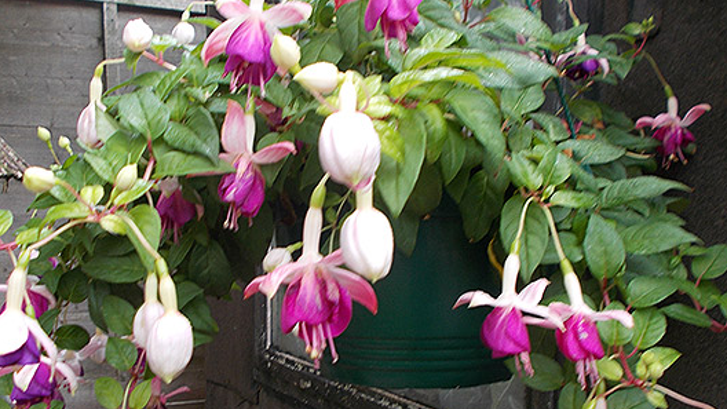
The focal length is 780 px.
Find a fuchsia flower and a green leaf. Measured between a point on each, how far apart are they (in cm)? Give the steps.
Fuchsia flower: at (315, 292), depth ~ 45.0 cm
Green leaf: at (404, 168), depth ~ 45.4 cm
Offset in the image plane ~ 8.8 cm
Depth offset = 45.4 - 45.0 = 0.4 cm
Total distance = sqrt(offset in the image plane**2 + depth offset**2) = sqrt(8.8**2 + 0.4**2) = 8.8 cm
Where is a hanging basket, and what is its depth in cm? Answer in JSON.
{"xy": [424, 317], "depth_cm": 63.6}
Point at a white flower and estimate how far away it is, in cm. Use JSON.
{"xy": [368, 243], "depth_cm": 40.8}
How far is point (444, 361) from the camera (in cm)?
65.8
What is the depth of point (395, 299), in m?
0.632
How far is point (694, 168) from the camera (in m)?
0.708
